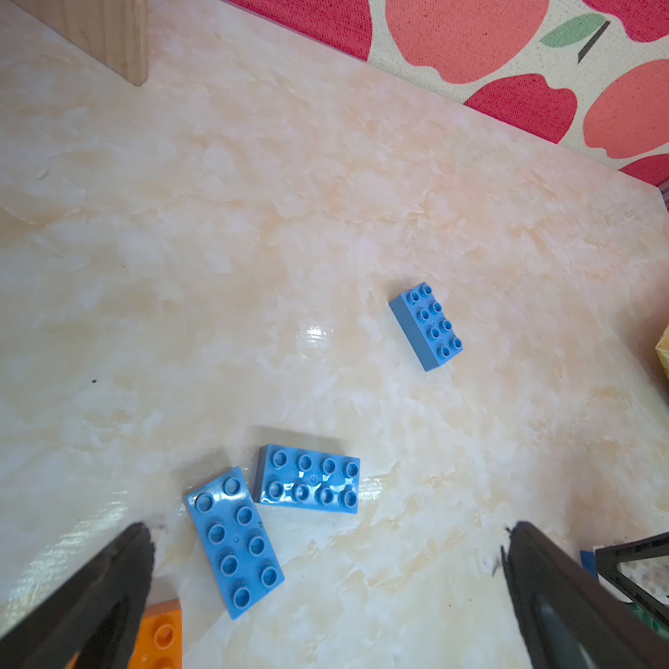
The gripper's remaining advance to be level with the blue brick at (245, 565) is 6.4 centimeters.
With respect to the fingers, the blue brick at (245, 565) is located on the left.
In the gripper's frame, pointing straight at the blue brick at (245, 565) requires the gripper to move down.
